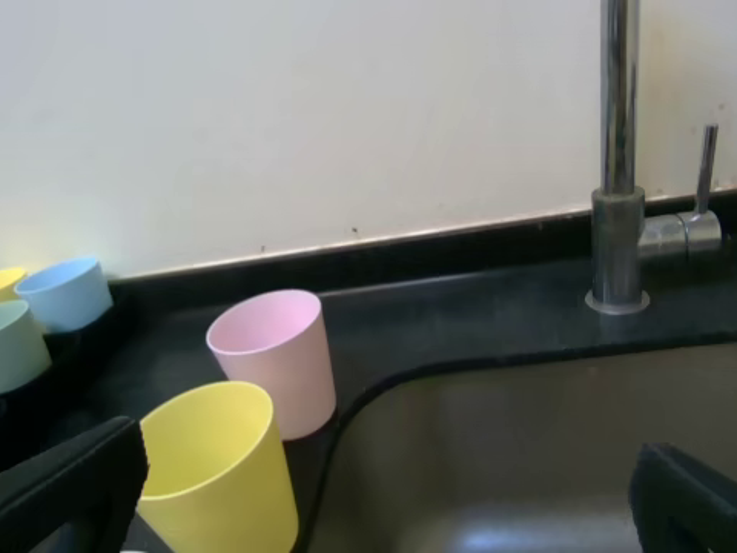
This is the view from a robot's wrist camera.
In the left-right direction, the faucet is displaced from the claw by 17.8 cm to the right.
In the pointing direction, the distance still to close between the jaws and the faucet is 28.3 cm.
